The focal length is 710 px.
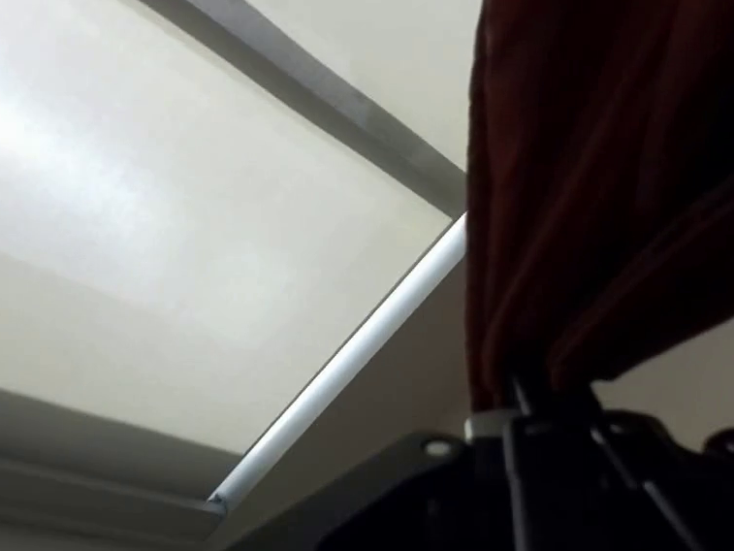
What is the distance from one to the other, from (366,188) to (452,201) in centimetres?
16.4

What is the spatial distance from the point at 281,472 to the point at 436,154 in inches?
27.14

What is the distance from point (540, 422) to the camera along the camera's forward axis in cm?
12.5

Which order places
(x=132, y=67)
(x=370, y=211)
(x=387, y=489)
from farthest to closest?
(x=370, y=211) → (x=132, y=67) → (x=387, y=489)

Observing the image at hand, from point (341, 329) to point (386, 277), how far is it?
0.137 meters

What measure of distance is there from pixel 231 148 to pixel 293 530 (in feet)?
3.280

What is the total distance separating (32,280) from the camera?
1076 millimetres

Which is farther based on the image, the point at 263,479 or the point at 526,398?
the point at 263,479

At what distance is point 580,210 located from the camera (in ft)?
0.458

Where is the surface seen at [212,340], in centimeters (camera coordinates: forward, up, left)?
(125.7, -11.5, 26.6)

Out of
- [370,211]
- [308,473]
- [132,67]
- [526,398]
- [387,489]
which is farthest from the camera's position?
[308,473]

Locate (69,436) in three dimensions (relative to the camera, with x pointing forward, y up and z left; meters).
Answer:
(1.257, -0.278, 0.511)

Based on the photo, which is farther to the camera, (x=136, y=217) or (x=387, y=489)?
(x=136, y=217)

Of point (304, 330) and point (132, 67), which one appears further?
point (304, 330)

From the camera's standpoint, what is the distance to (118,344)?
1.198 meters

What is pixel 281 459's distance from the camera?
1370mm

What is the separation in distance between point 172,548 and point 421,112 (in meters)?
0.985

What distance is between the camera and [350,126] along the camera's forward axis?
1.089 m

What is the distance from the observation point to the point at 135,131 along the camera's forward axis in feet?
3.276

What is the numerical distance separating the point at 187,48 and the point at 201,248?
1.017 feet

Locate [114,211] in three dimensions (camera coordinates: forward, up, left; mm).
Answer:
(1058, 90, 361)

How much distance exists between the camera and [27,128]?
3.128 ft

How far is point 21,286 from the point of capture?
1.076 m
